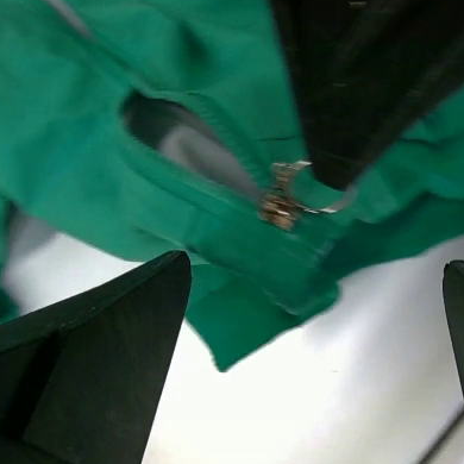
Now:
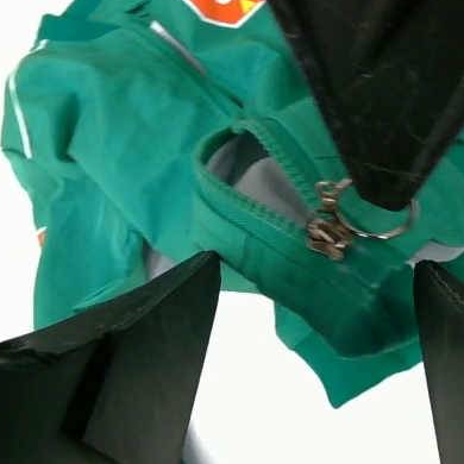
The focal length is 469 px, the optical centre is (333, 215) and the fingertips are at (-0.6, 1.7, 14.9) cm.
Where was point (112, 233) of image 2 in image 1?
out of view
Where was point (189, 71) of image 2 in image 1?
[66, 28]
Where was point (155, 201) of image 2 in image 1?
[28, 163]
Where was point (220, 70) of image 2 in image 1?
[105, 31]
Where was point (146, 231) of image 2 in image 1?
[19, 196]
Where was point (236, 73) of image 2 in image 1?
[123, 35]
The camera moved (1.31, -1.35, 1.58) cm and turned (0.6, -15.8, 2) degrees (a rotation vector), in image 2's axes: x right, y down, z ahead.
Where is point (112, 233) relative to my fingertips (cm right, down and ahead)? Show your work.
In image 1: out of view, so can't triangulate
Depth ≈ 31.9 cm
Right of the camera = (x - centre x) * depth / focal length = (112 - 333) * 31.9 / 469 = -15.0 cm
Down from the camera = (y - centre y) * depth / focal length = (233 - 215) * 31.9 / 469 = 1.2 cm
Offset = (right, down, depth) - fingertips = (-15.0, 1.2, 31.9) - (-0.6, 1.7, 14.9) = (-14.4, -0.5, 17.0) cm
If I closed now, would that point be between the fingertips? no
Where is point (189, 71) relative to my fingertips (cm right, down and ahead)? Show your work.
In image 1: (66, 28)
Lens distortion: small
Corrected for the turn = (66, 28) rotated by (-0.6, 15.8, -2) degrees = (213, 59)
Disparity in x = 213 - 189 = 24 px
Pixels from centre = 213 - 333 = -120 px
Depth = (focal length * move right - pixels from centre * move ahead) / disparity = (469 * 1.31 - (-120) * 1.58) / 24 = (614.39 - (-189.6)) / 24 = 803.99 / 24 = 33.5 cm
Right of the camera = (x - centre x) * depth / focal length = (189 - 333) * 33.5 / 469 = -10.3 cm
Down from the camera = (y - centre y) * depth / focal length = (71 - 215) * 33.5 / 469 = -10.3 cm
Offset = (right, down, depth) - fingertips = (-10.3, -10.3, 33.5) - (-0.6, 1.7, 14.9) = (-9.7, -12.0, 18.6) cm
If I closed now, would that point be between the fingertips? no
